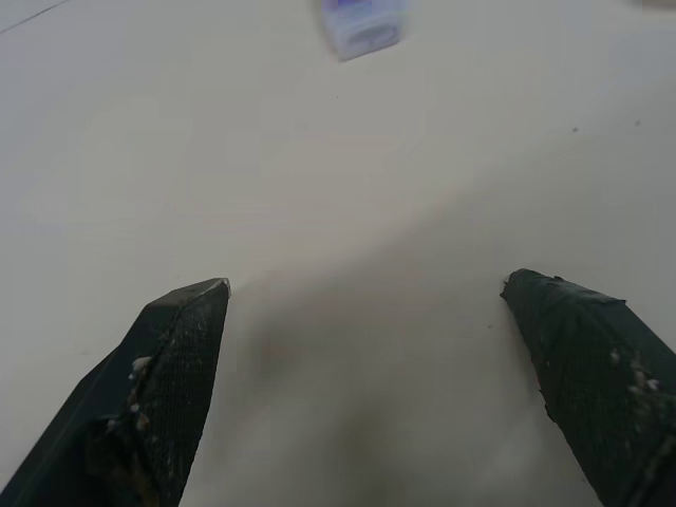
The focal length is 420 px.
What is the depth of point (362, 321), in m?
0.11
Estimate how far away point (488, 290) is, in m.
0.10
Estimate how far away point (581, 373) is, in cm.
7.2
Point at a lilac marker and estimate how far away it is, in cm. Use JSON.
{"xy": [361, 24], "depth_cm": 14.2}
